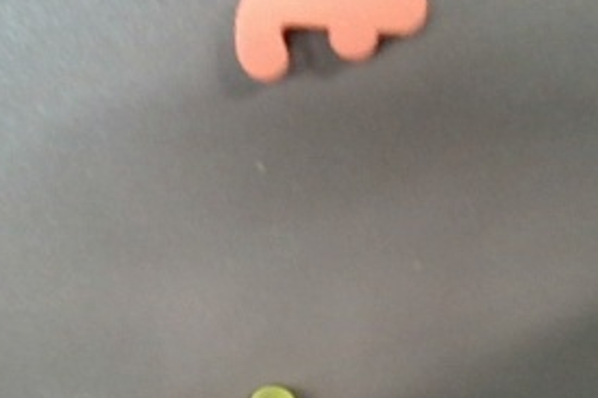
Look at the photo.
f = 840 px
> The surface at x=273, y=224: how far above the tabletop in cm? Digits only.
0.0
